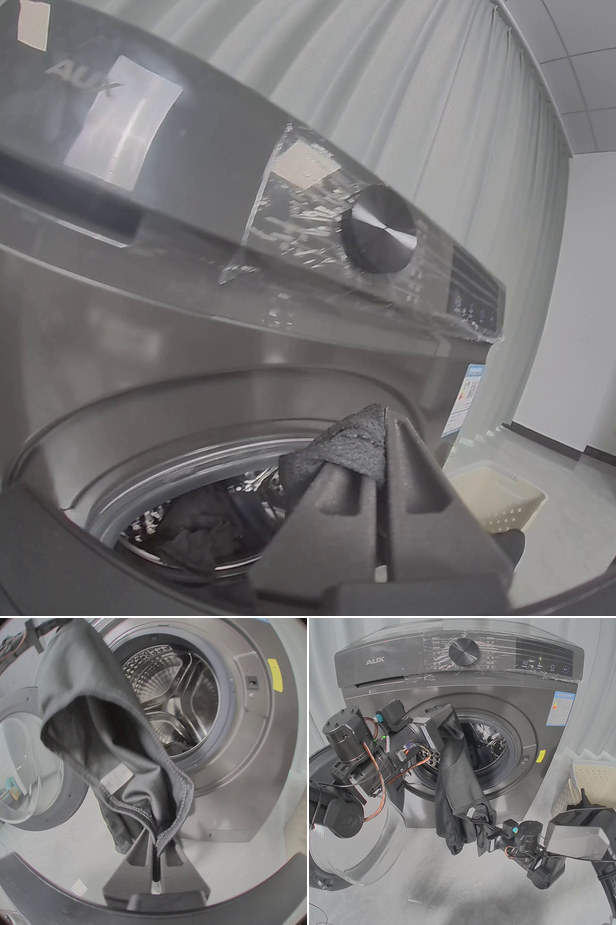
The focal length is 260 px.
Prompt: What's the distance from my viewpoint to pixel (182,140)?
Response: 10.3 centimetres

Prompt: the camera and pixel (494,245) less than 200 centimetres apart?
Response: Yes

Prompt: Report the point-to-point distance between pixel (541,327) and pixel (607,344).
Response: 60.0 centimetres

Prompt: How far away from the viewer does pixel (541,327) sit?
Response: 166.3 centimetres

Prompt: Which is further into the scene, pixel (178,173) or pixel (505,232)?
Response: Pixel (505,232)

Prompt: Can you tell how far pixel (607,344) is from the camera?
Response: 115.5 centimetres

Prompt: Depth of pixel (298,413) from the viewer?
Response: 19.4 centimetres

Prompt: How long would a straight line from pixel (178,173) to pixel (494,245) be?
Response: 142.7 centimetres

